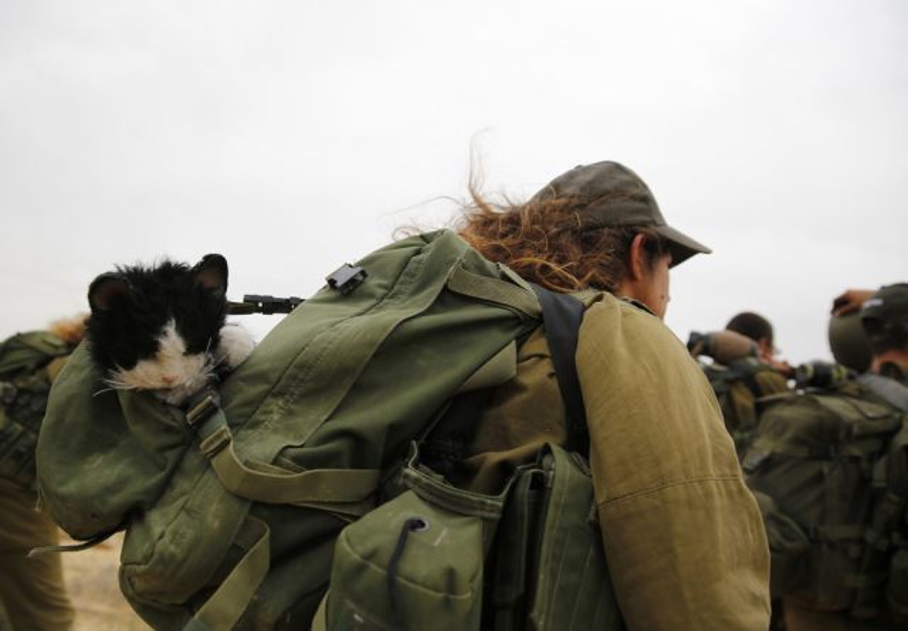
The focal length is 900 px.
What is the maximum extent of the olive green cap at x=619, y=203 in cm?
around 28 cm
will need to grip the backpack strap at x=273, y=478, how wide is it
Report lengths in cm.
around 5 cm
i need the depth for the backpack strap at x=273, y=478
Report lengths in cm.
around 111 cm
